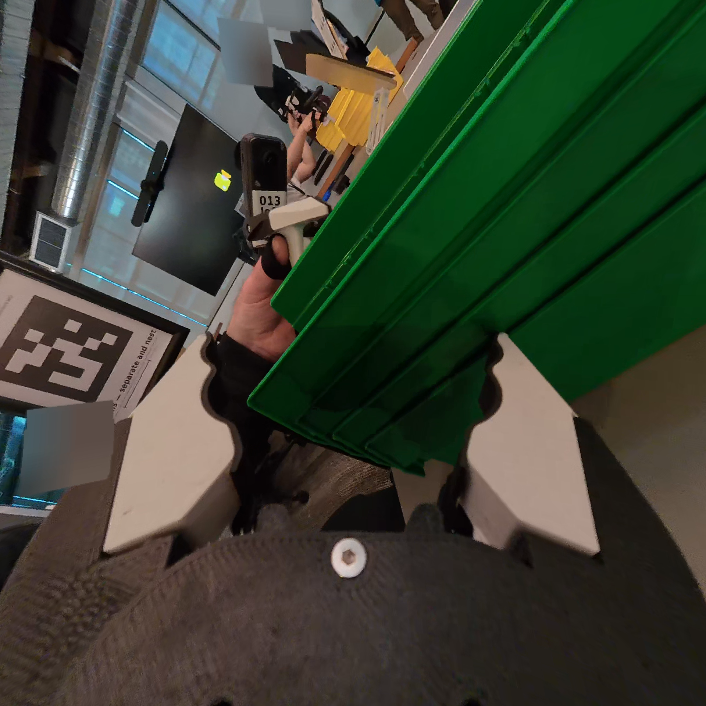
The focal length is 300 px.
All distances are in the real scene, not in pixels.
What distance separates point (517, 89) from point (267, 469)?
2418 millimetres

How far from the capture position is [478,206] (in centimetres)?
10.3

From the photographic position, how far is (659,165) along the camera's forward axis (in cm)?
10.0

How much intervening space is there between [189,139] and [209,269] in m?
1.281

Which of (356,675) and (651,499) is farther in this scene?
(651,499)

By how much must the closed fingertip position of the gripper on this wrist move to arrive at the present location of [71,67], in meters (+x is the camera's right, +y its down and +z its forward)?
(-2.891, -2.917, 2.889)

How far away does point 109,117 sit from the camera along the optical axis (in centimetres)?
332.0

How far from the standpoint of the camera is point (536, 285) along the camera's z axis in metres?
0.127

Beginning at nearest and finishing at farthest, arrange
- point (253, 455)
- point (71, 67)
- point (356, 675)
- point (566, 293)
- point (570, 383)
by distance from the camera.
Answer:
point (356, 675) < point (566, 293) < point (570, 383) < point (253, 455) < point (71, 67)

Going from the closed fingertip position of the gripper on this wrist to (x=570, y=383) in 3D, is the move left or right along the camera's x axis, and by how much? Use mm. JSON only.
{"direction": "right", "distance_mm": 134}

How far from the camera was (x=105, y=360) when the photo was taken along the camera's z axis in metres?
0.564

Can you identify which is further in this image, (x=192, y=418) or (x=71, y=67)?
(x=71, y=67)

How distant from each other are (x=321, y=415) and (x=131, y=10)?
4805 mm

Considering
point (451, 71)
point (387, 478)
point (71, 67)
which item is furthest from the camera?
point (71, 67)

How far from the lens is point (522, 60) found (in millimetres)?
79

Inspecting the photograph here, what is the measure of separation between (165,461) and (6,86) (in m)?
3.742

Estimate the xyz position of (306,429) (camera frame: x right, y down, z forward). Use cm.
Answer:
(-2.6, 4.4, 16.9)

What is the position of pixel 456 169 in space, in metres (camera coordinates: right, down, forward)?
(0.033, -0.058, 0.094)

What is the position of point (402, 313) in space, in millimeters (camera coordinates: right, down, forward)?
(22, -17, 128)

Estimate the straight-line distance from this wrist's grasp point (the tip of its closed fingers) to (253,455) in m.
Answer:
0.336

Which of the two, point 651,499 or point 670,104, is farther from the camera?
point 651,499

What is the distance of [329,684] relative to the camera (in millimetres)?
38

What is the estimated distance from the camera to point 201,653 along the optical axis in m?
0.040

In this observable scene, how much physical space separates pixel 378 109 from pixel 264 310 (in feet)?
3.093

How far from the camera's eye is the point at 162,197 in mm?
3117

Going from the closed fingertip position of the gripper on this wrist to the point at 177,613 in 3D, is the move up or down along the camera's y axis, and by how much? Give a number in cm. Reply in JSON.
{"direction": "down", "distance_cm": 5.3}
